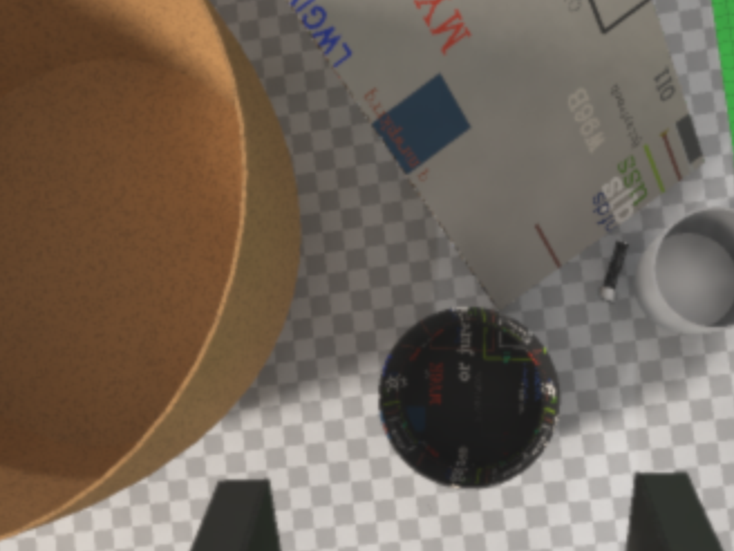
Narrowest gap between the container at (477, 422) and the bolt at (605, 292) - 3.5 centimeters
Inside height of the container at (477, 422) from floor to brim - 3.9 centimeters
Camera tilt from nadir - 13°
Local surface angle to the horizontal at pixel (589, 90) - 46°
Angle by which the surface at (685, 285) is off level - 0°
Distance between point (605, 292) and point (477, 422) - 7.6 centimeters
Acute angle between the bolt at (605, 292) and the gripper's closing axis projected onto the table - 72°
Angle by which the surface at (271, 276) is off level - 86°
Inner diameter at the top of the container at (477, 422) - 6.6 centimeters
